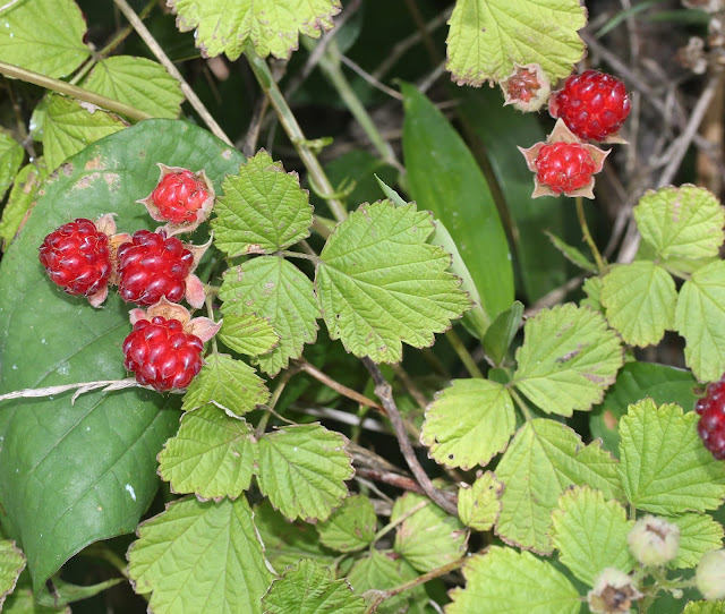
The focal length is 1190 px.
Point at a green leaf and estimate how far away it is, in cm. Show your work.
Location: (457, 198)
Edge pixels: (404, 83), (506, 307)
Size in pixels = sqrt((506 - 404)^2 + (307 - 83)^2) = 246 px
Real size ≈ 4.3 cm
Depth = focal length * real size / size in pixels = 1190 * 4.3 / 246 = 20.8 cm
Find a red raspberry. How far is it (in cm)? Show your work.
Location: (591, 104)
Edge pixels: (549, 101), (630, 108)
Size in pixels = sqrt((630 - 549)^2 + (108 - 101)^2) = 81 px
Real size ≈ 1.2 cm
Depth = focal length * real size / size in pixels = 1190 * 1.2 / 81 = 17.6 cm
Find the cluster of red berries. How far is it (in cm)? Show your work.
Location: (144, 278)
Edge pixels: (160, 164), (171, 389)
Size in pixels = sqrt((171 - 160)^2 + (389 - 164)^2) = 225 px
Real size ≈ 3.1 cm
Depth = focal length * real size / size in pixels = 1190 * 3.1 / 225 = 16.4 cm
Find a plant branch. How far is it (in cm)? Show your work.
Location: (404, 441)
Edge pixels: (364, 357), (452, 514)
Size in pixels = sqrt((452 - 364)^2 + (514 - 357)^2) = 180 px
Real size ≈ 2.9 cm
Depth = focal length * real size / size in pixels = 1190 * 2.9 / 180 = 19.2 cm
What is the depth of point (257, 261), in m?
0.174
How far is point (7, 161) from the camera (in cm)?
19.1
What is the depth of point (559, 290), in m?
0.219
